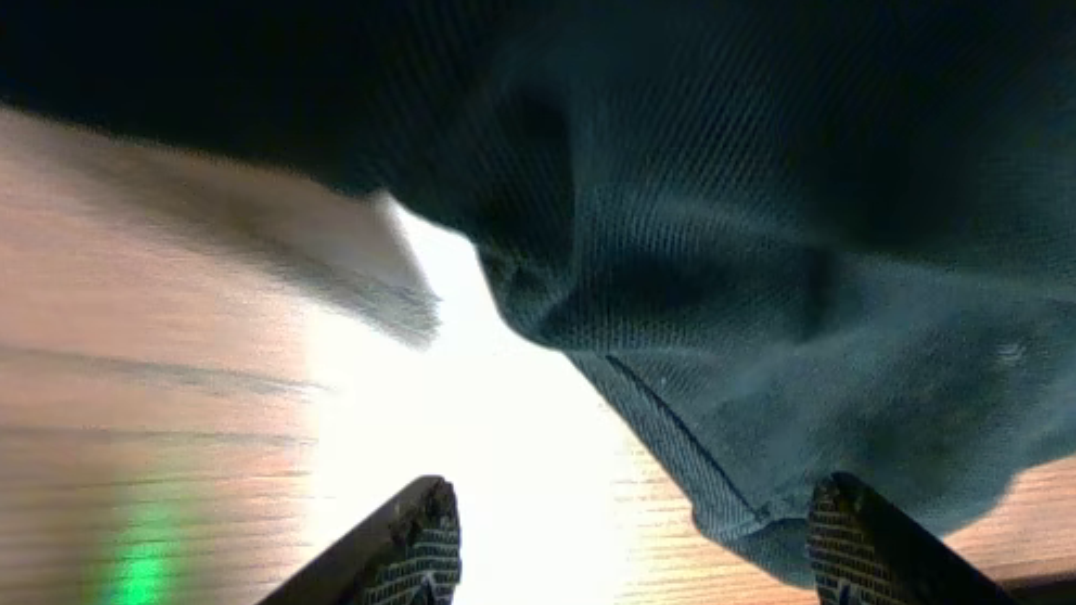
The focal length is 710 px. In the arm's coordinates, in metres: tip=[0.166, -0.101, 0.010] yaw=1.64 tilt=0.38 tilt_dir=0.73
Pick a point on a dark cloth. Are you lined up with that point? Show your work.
Dark cloth: at (860, 133)
Where the gripper would land: (598, 389)
Offset right in the picture: about 0.033 m
Offset up in the picture: about 0.043 m
Picture right, in the arm's axes = (cos(yaw), sin(yaw)) = (cos(1.64), sin(1.64)) = (-0.069, 0.998)
Picture up, in the arm's axes = (-sin(yaw), cos(yaw)) = (-0.998, -0.069)
Move = offset right * picture right + offset up * picture up = 0.033 * (-0.069, 0.998) + 0.043 * (-0.998, -0.069) = (-0.045, 0.030) m
Target = tip + move = (0.166, -0.101) + (-0.045, 0.030) = (0.121, -0.071) m
Distance to move = sqrt((-0.045)^2 + 0.030^2) = 0.054 m
Lined up (within 0.02 m)? 0.054 >= 0.02, so no
